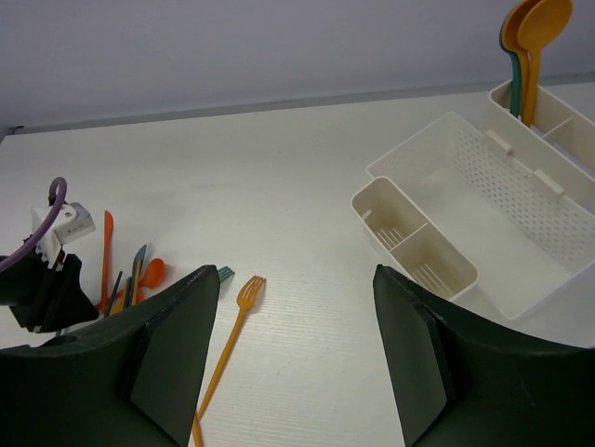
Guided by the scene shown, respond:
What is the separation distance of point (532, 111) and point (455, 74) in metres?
0.231

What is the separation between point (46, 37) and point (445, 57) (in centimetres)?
63.5

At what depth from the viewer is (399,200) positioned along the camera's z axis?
1.116ft

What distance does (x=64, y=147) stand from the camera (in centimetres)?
72.8

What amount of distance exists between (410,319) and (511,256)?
0.371 m

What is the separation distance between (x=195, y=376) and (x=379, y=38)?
52.4 cm

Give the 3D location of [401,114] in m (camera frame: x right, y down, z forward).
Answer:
(0.159, -0.160, 0.543)

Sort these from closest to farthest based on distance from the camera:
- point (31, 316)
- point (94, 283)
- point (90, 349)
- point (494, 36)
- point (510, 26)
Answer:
point (90, 349)
point (510, 26)
point (31, 316)
point (494, 36)
point (94, 283)

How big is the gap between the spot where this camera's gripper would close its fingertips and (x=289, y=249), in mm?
337

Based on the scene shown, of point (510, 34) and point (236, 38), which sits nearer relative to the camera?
point (510, 34)

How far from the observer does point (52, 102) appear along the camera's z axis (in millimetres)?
745

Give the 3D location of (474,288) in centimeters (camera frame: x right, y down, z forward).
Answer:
(14.0, 5.1, 28.3)

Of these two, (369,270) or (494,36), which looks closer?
(369,270)

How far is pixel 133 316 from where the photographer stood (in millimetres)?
92

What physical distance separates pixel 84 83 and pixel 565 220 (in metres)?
0.777

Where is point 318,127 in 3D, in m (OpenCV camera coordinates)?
(0.038, -0.148, 0.574)

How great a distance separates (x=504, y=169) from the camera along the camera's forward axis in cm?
37.2

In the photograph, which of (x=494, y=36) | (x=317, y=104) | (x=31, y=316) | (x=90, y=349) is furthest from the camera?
(x=317, y=104)

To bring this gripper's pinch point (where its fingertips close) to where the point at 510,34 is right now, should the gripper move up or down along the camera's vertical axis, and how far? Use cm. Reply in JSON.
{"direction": "up", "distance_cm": 18.1}

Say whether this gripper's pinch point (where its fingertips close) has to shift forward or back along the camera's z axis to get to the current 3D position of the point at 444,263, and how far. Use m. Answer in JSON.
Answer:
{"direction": "forward", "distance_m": 0.184}

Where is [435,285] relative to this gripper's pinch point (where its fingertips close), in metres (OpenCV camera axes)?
(0.147, 0.045, 0.230)

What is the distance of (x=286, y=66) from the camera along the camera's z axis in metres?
0.579

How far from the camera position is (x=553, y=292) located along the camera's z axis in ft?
1.003

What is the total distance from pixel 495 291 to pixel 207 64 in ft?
1.741

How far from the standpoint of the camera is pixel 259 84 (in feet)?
2.034

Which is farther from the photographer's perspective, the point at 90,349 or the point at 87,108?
the point at 87,108

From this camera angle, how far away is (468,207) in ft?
1.457
